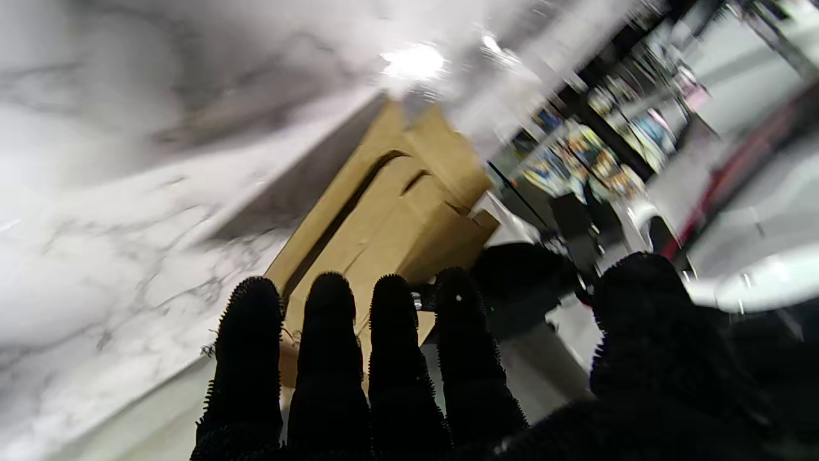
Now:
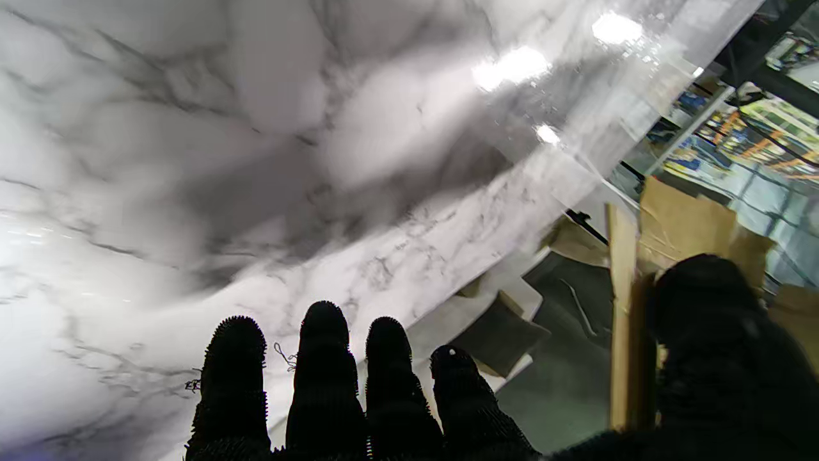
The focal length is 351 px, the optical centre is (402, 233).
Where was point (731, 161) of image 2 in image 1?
[570, 174]
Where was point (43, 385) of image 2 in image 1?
out of view
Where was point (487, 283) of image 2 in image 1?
hidden
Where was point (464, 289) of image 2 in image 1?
hidden
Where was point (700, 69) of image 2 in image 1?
[543, 100]
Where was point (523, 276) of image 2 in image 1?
hidden
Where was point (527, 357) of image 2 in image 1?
hidden
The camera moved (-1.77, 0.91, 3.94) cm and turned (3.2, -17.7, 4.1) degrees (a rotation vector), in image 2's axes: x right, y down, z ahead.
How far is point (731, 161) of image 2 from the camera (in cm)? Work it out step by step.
Match in image 1: (570, 174)
Lens distortion: small
Without the rotation = (570, 174) rotated by (-3.2, 17.7, -4.1) degrees = (724, 164)
Disparity in x = 724 - 731 = -7 px, too small to triangulate
Estimated depth ≈ 188.6 cm
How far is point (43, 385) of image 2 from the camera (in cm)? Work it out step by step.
Match in image 1: out of view, so can't triangulate
Estimated depth ≈ 12.8 cm
